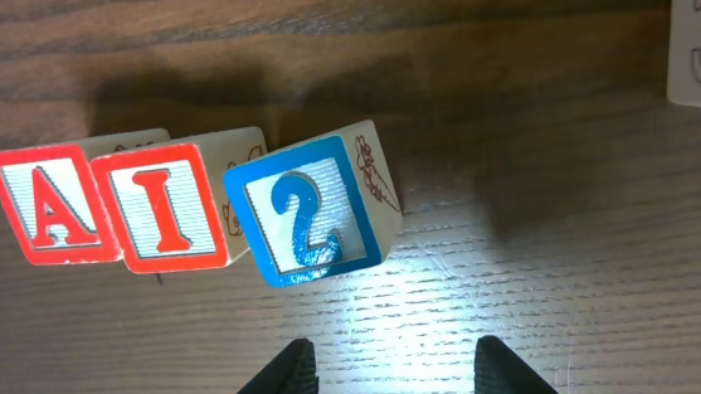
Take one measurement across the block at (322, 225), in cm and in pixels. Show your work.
Actual size ≈ 2.9 cm
Opposite edges: (296, 145), (338, 273)
Size in the image = √((338 - 296)² + (273 - 145)²) = 135 px
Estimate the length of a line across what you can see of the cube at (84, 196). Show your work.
Actual size ≈ 3.0 cm
Opposite edges: (77, 141), (94, 262)
Size in the image = √((94 - 77)² + (262 - 141)²) = 122 px
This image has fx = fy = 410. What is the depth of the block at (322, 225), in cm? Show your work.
Distance from the camera = focal length × actual size / size in the image = 410 × 2.9 / 135 = 8.8 cm
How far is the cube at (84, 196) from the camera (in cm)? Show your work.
Distance from the camera = focal length × actual size / size in the image = 410 × 3.0 / 122 = 10.1 cm
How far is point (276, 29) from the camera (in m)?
0.106
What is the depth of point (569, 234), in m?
0.109
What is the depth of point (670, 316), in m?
0.111
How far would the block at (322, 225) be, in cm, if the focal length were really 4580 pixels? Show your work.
Distance from the camera = focal length × actual size / size in the image = 4580 × 2.9 / 135 = 98.4 cm
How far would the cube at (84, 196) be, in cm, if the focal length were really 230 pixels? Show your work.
Distance from the camera = focal length × actual size / size in the image = 230 × 3.0 / 122 = 5.7 cm
